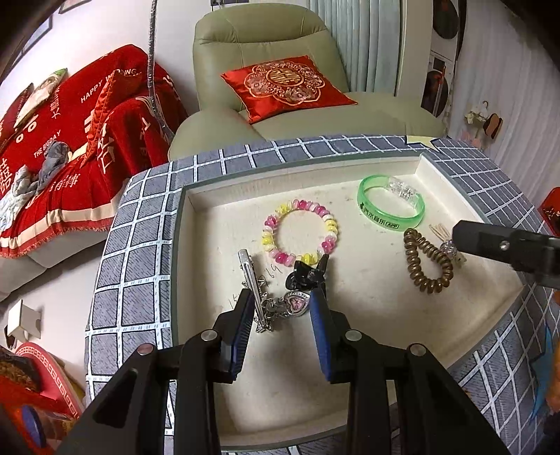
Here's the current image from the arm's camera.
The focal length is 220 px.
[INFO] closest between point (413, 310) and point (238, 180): point (413, 310)
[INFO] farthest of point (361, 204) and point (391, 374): point (361, 204)
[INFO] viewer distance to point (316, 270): 0.145 metres
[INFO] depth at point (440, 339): 0.118 metres
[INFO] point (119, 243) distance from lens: 0.187 metres
